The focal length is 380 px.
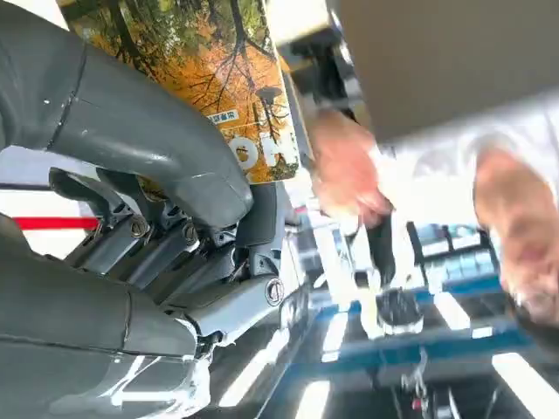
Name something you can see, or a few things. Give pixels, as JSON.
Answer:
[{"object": "card", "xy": [217, 69]}]

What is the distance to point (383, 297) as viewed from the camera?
6.583 feet

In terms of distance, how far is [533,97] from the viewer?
9.15 inches

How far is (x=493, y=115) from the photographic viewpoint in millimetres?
237

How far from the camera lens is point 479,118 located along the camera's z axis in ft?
0.78
